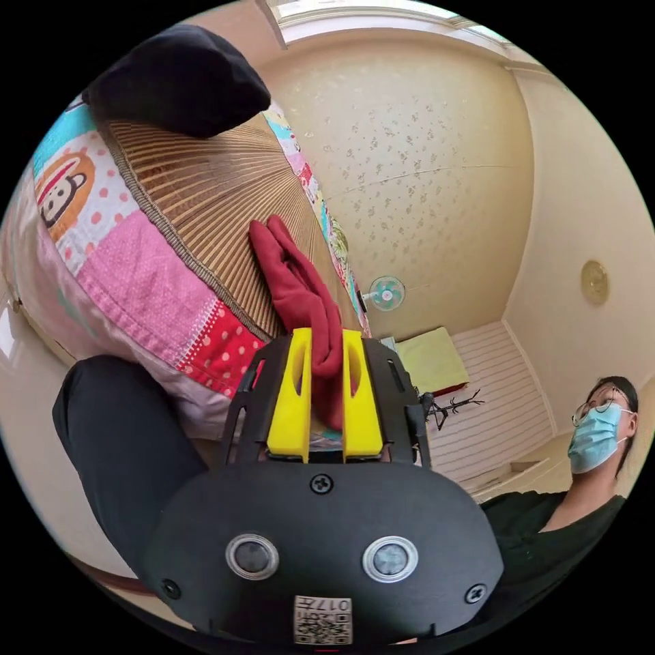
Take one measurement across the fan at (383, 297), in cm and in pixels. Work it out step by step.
Actual size ~ 40.1 cm
Endpoints: (383, 276), (383, 310)
Size in the image = 310 - 276 = 34 px
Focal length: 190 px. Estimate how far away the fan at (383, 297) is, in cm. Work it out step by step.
Distance = focal length * actual size / size in the image = 190 * 40.1 / 34 = 224.1 cm
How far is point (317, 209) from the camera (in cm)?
113.3
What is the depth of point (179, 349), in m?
0.15
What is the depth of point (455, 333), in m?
3.39
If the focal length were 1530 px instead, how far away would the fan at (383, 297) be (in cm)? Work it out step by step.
Distance = focal length * actual size / size in the image = 1530 * 40.1 / 34 = 1804.5 cm
